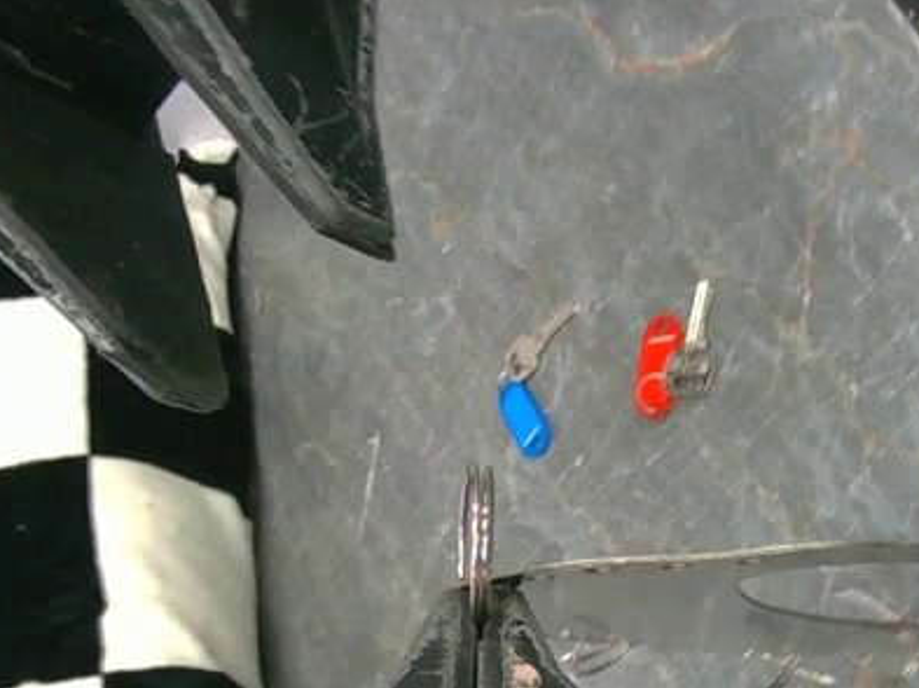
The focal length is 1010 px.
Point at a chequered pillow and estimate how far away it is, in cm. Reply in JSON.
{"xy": [15, 637], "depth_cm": 58.7}
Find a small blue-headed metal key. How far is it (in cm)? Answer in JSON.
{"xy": [524, 415], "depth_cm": 52.3}
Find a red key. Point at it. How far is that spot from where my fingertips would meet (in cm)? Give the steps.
Where the fingertips would meet: at (482, 614), depth ~ 14.9 cm
Red key: at (655, 401), depth ~ 45.4 cm
Forward = object depth - fingertip depth = 45.4 - 14.9 = 30.5 cm
Right of the fingertips ~ 7.4 cm
Down from the fingertips ~ -5.7 cm
Straight-line distance = sqrt(forward**2 + right**2 + down**2) = sqrt(30.5**2 + 7.4**2 + (-5.7)**2) = 31.9 cm
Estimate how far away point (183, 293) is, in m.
0.18
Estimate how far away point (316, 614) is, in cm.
66.5
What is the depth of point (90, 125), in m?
0.19
